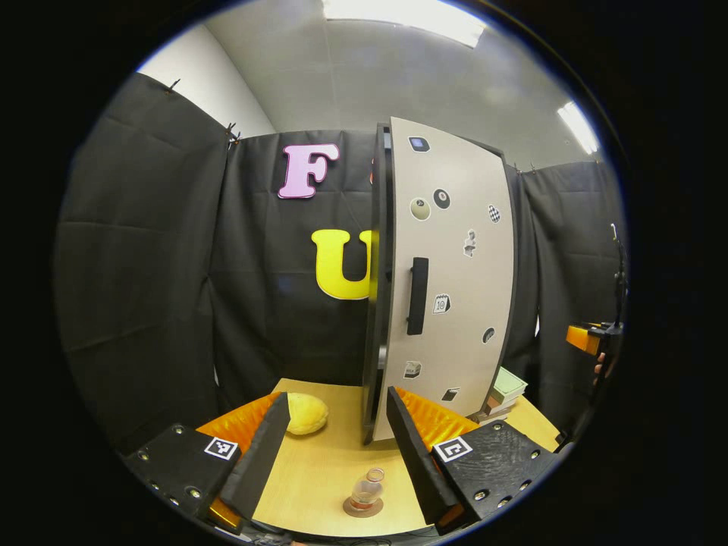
Input: Along the viewing direction, how far away is the cabinet door located at column 453, row 273? A rough figure will do.
Output: 49 cm.
Input: Which one is closer up, point column 221, row 375 or point column 490, row 290?
Output: Point column 490, row 290.
Input: How far does the camera sit from point column 331, row 206? A rough figure will do.
Output: 97 cm.
Input: Distance of point column 329, row 107 from the lens? A rough figure will do.
Output: 159 cm.
Input: Point column 331, row 148 is less than 200 cm from camera, true? Yes or no?
Output: Yes.
Input: Point column 313, row 334 is how far from the camera? A rough figure will do.
Output: 94 cm.
Input: In this image, is point column 274, row 369 over 50 cm away from the camera? Yes or no?
Output: Yes.
Input: Let me check the distance from the cabinet door located at column 453, row 273 to point column 331, row 148. A rough figure will do.
Output: 89 cm.
